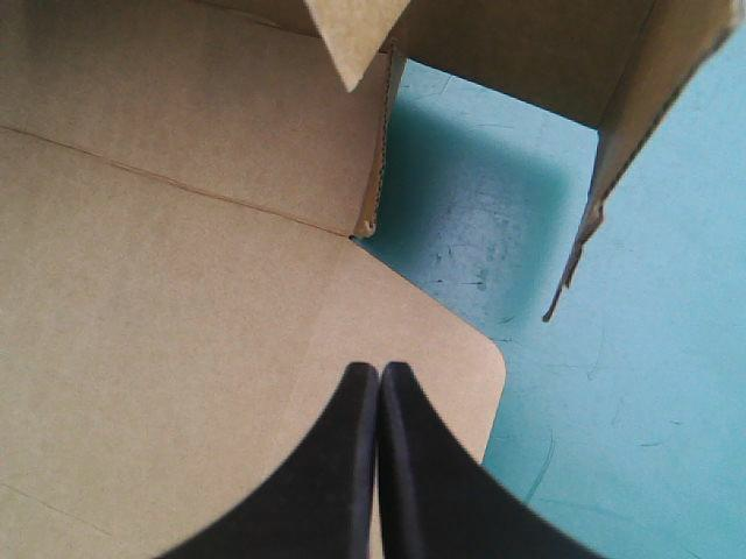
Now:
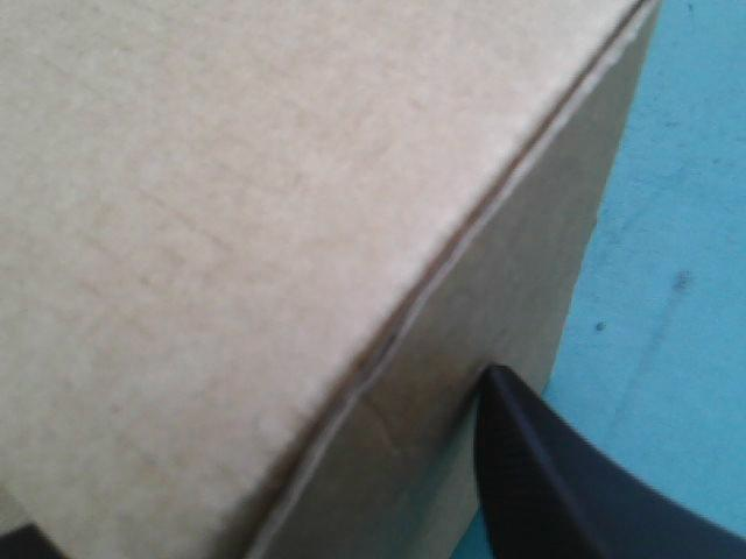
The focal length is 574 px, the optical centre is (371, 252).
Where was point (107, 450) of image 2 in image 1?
out of view
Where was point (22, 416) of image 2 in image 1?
out of view
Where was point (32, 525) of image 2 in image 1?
on the gripper
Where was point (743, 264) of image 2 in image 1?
out of view
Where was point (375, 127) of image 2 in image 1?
out of view
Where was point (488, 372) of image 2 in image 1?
on the gripper
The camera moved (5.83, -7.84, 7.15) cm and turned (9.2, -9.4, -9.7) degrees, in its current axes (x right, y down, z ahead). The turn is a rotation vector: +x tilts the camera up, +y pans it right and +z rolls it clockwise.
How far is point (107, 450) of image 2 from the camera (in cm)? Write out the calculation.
In image 1: out of view, so can't triangulate
Depth by eye ≈ 5.9 cm
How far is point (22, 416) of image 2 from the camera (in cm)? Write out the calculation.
In image 1: out of view, so can't triangulate
Depth by eye ≈ 6.2 cm
